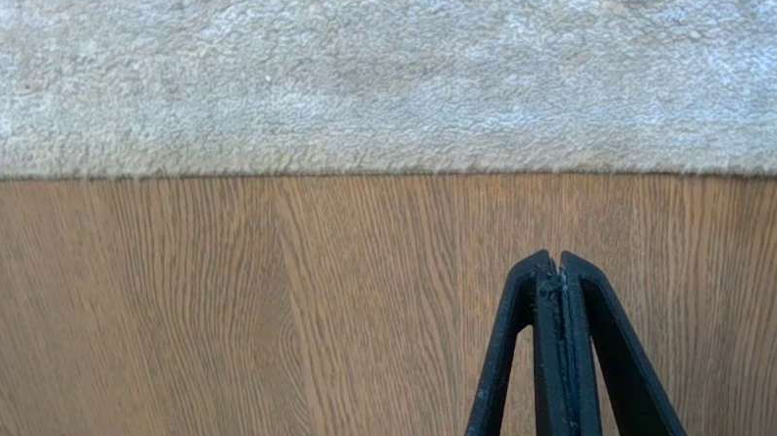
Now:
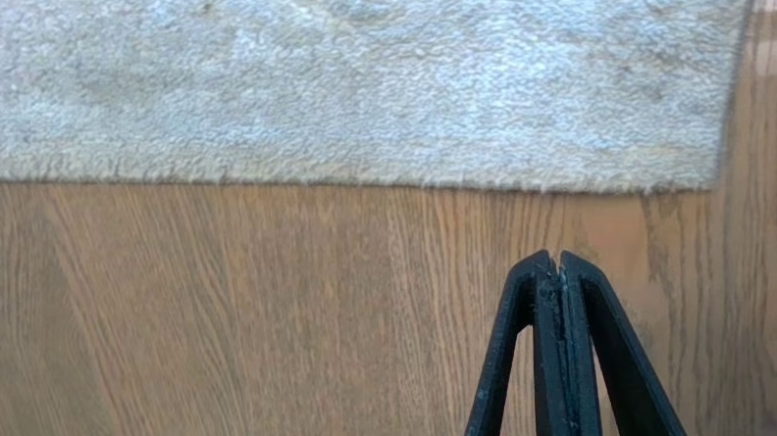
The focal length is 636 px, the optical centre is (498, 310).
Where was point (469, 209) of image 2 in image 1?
[717, 196]
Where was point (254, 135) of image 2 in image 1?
[512, 123]
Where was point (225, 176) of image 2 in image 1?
[473, 166]
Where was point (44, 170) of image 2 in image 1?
[285, 163]
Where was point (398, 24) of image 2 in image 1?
[676, 7]
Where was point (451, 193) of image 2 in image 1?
[702, 180]
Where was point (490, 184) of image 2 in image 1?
[756, 170]
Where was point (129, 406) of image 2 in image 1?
[335, 404]
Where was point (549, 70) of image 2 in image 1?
out of view
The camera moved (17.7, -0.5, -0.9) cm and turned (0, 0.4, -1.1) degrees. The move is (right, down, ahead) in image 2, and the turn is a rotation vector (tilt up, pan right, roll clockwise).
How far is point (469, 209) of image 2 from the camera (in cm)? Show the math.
Match in image 1: (717, 196)
Lens distortion: small
Without the rotation = (717, 196) rotated by (0, -0.4, 1.1) degrees = (714, 200)
Disparity in x = 714 − 469 = 245 px
Pixels from centre = 714 − 498 = 216 px
Depth = (focal length × move right − pixels from centre × move ahead) ÷ disparity = (636 × 17.7 − 216 × (-0.9)) ÷ 245 = (11257.2 − (-194.4)) ÷ 245 = 11451.6 ÷ 245 = 46.7 cm
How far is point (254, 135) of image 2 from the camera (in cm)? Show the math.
Match in image 1: (512, 123)
Lens distortion: small
Without the rotation = (512, 123) rotated by (0, -0.4, 1.1) degrees = (511, 123)
Disparity in x = 511 − 254 = 257 px
Pixels from centre = 511 − 498 = 13 px
Depth = (focal length × move right − pixels from centre × move ahead) ÷ disparity = (636 × 17.7 − 13 × (-0.9)) ÷ 257 = (11257.2 − (-11.7)) ÷ 257 = 11268.9 ÷ 257 = 43.8 cm
